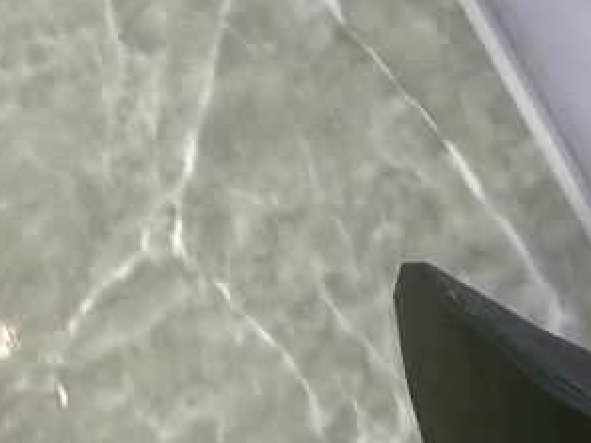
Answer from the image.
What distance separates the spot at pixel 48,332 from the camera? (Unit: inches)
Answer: 14.4 inches
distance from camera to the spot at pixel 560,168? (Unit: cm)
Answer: 39.9 centimeters
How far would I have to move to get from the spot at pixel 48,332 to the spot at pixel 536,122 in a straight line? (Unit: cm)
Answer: 25.8 centimeters
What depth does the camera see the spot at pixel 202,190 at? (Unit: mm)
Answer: 382 millimeters
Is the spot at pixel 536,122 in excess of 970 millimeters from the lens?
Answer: no
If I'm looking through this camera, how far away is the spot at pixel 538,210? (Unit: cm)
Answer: 39.6 centimeters
